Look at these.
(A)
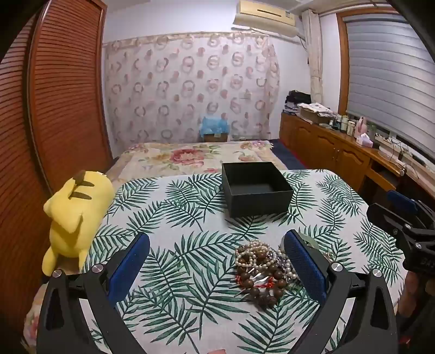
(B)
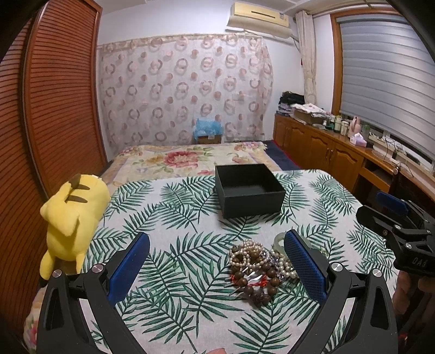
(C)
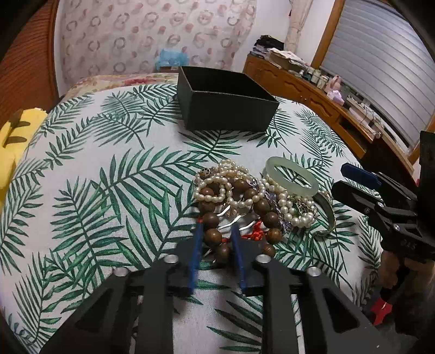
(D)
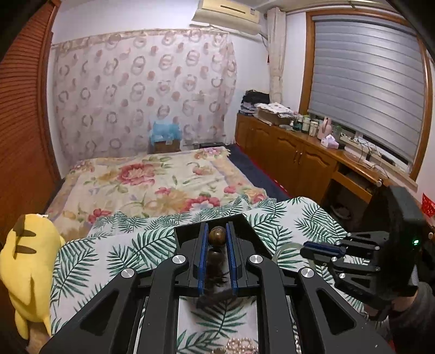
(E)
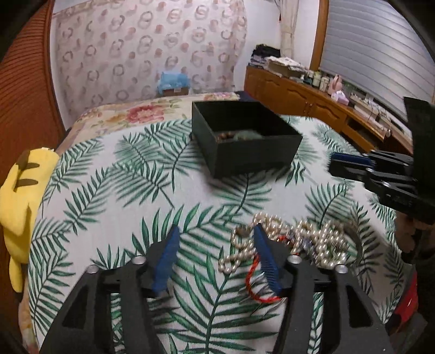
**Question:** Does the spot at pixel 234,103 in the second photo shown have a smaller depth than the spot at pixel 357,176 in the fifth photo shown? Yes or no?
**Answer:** no

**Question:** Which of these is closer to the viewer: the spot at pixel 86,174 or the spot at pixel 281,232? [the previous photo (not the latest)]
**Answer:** the spot at pixel 281,232

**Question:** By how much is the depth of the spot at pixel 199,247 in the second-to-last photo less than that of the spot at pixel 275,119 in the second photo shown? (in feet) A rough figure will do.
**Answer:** 7 ft

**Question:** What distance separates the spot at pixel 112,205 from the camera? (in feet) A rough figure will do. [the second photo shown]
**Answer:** 1 ft

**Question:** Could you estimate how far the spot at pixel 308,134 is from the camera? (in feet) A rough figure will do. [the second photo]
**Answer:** 5 ft

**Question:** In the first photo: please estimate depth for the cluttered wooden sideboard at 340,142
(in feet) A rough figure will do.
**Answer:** 4 ft

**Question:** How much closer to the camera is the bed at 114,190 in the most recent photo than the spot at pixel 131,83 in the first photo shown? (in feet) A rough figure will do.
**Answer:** 5 ft

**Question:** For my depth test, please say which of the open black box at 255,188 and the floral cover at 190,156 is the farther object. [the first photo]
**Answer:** the floral cover

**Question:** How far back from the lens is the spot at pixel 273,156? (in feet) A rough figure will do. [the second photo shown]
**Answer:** 4 ft

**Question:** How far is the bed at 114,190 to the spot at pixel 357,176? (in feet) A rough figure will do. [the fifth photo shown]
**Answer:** 1 ft

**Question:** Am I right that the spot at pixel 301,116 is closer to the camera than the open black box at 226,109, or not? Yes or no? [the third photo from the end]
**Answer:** no

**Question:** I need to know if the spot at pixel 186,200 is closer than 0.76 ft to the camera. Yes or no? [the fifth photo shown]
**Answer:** yes

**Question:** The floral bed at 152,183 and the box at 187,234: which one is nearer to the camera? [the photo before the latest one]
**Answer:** the box

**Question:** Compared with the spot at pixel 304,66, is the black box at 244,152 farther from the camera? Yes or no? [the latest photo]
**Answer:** no

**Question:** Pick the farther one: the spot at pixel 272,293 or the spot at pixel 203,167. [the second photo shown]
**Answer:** the spot at pixel 203,167

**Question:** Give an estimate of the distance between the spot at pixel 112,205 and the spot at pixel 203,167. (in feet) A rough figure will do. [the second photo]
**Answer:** 3 ft

